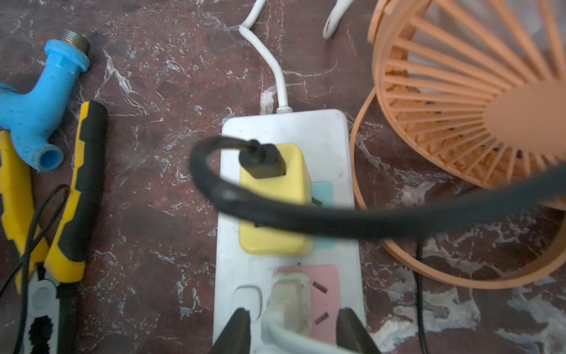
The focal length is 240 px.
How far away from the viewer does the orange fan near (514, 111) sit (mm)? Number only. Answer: 84
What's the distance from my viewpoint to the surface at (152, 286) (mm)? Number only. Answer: 166
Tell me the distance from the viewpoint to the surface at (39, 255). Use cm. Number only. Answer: 17.0
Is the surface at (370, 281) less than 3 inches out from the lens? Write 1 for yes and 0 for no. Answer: 0
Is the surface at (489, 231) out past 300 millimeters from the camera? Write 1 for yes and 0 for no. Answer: 0
